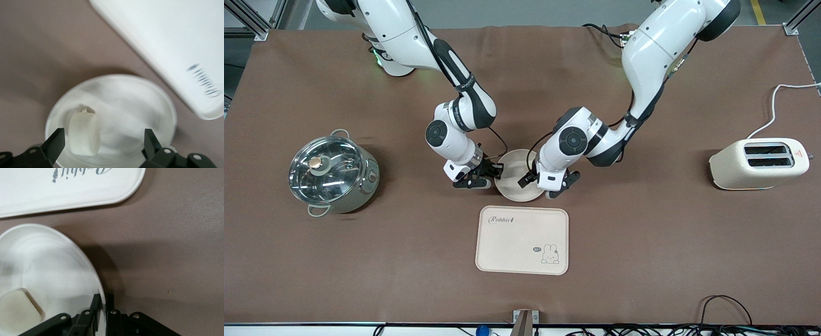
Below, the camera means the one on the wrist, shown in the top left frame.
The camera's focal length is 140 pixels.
Q: Please check if the fingers are aligned to the small pale cream puck-like bun near [84, 135] within 50 mm. Yes or no?
A: Yes.
Q: I'd like the distance from the camera to the small pale cream puck-like bun near [84, 135]. Measure in mm. Reply in plain English.
A: I'd estimate 174 mm.
